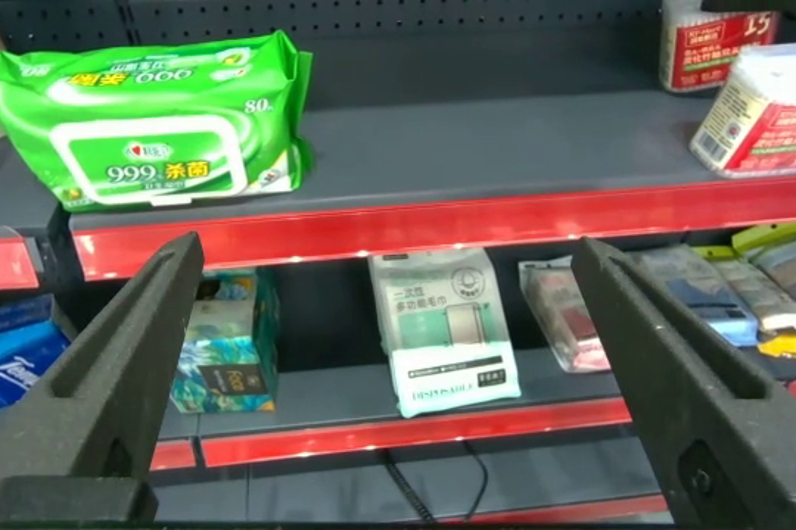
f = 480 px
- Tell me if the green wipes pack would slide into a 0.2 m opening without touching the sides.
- Yes.
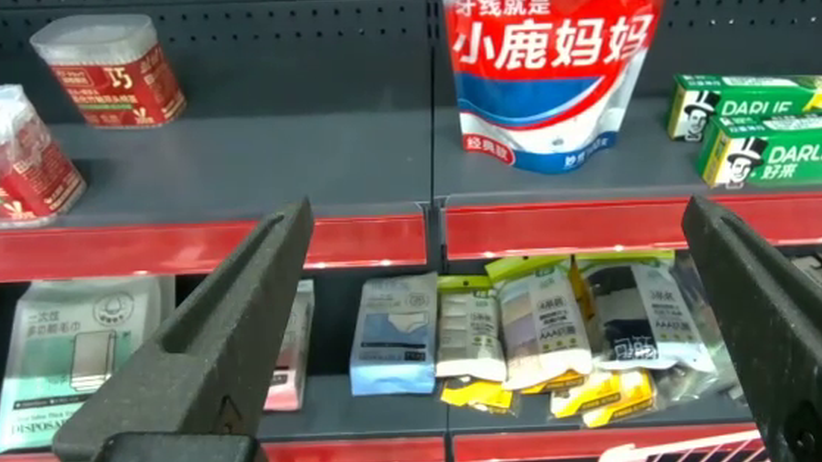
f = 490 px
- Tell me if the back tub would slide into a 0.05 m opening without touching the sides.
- No.
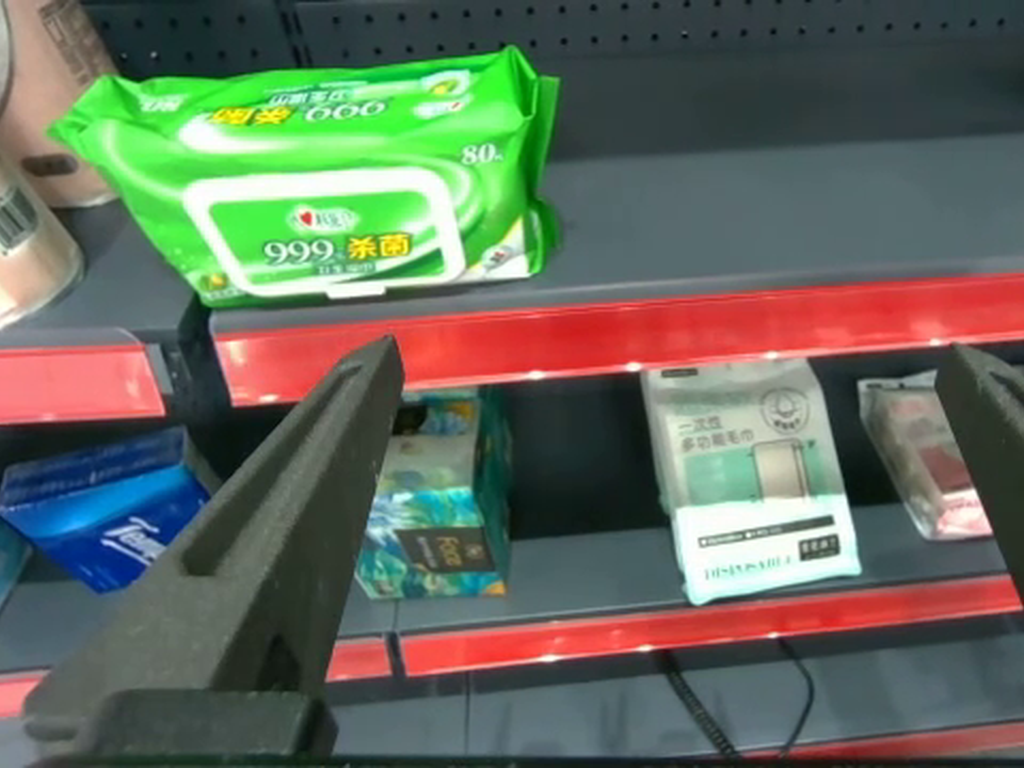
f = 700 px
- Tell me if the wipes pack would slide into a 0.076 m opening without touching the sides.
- No.
